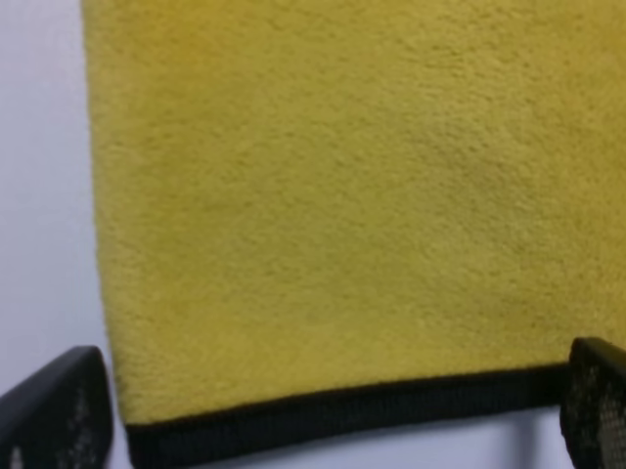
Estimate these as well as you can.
**Question:** If I'm looking through this camera, how far away is the surface at [323, 225], in inches?
**Answer:** 5.3 inches from the camera.

**Question:** For this photo, is the surface at [85, 366] or the surface at [234, 249] closer to the camera?
**Answer:** The surface at [85, 366] is closer.

**Question:** What's the z-distance of the surface at [247, 199] from the camera, in inches?
**Answer:** The depth is 5.2 inches.

**Question:** What's the camera's distance to the surface at [233, 248], in inches?
**Answer:** Around 5.2 inches.

